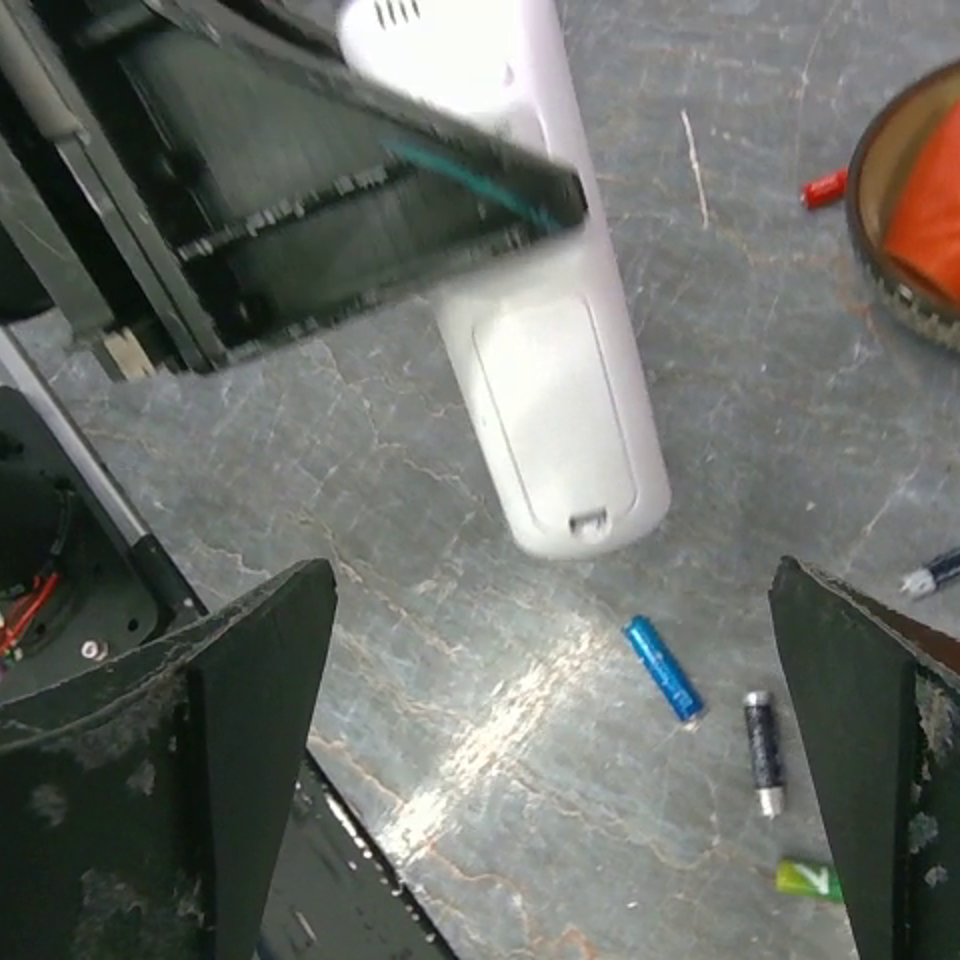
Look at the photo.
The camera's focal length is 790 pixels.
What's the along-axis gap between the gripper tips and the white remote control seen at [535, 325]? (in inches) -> Close to 2.3 inches.
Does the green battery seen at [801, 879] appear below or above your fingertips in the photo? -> The green battery seen at [801, 879] appears below the fingertips in the photo.
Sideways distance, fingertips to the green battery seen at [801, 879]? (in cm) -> Best guess: 8.3 centimeters to the right.
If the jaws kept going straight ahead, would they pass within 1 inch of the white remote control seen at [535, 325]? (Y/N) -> Y
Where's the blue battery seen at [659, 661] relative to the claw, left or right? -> Right, that's it.
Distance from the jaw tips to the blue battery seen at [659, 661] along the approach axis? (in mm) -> Still 54 millimeters.
